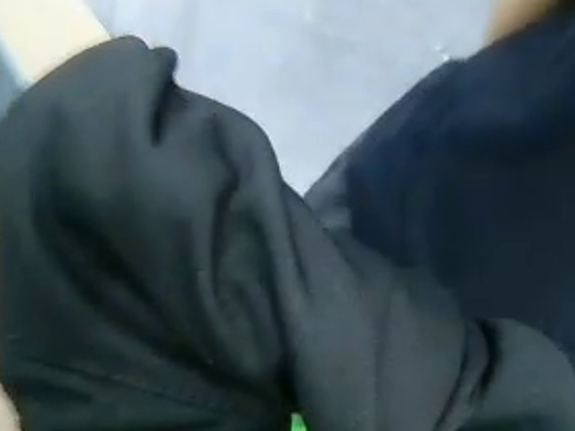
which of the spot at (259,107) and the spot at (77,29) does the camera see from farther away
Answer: the spot at (259,107)
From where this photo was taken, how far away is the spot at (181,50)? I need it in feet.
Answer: 5.3 feet
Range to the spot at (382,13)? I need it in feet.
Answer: 5.9 feet
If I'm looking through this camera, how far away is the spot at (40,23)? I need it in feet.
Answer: 1.9 feet
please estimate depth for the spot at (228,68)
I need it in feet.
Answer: 5.4 feet
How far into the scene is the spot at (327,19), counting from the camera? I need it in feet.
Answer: 5.7 feet
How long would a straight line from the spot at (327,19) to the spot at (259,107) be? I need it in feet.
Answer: 1.0 feet
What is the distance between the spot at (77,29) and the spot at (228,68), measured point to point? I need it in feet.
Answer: 3.4 feet
